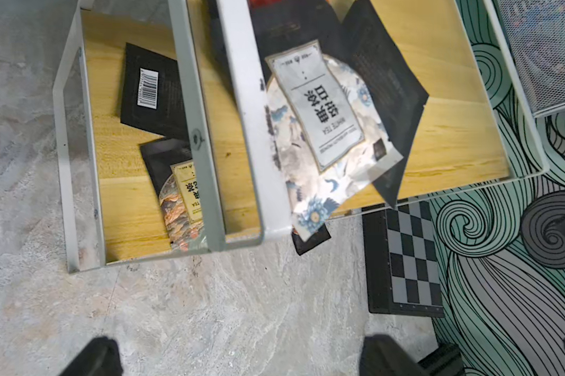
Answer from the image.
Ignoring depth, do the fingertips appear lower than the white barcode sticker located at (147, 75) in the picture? Yes
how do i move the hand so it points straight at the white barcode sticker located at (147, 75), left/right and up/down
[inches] Left 3.3 inches, up 0.1 inches
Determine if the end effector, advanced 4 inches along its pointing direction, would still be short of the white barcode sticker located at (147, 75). Yes
